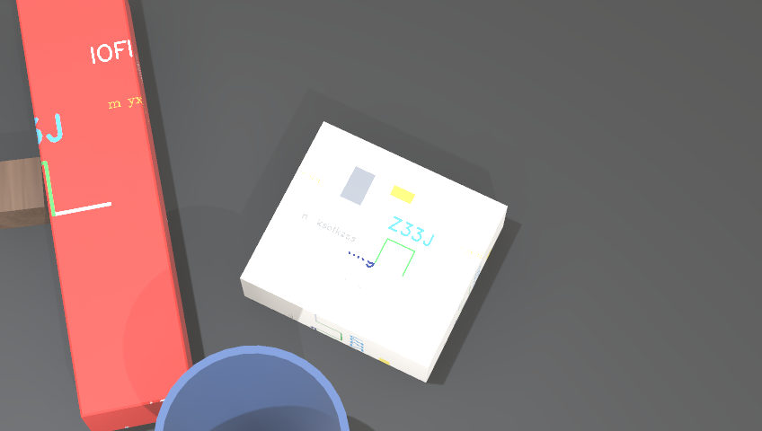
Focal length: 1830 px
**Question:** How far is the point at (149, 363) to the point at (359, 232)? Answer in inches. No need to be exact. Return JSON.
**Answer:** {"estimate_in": 4}

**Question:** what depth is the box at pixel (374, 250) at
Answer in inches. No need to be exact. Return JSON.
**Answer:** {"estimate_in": 29}

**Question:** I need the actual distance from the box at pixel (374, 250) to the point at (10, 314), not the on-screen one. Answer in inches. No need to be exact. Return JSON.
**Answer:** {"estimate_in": 6}

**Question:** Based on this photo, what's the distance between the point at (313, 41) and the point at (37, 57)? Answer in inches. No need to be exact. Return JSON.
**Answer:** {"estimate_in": 5}

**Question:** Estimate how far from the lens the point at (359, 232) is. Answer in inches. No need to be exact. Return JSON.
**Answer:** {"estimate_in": 30}

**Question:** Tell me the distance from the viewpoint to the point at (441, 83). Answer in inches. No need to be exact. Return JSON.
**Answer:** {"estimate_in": 32}

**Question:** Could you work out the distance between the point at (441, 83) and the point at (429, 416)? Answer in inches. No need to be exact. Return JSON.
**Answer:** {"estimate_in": 6}

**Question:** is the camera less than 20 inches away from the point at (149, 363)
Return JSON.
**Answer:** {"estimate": false}

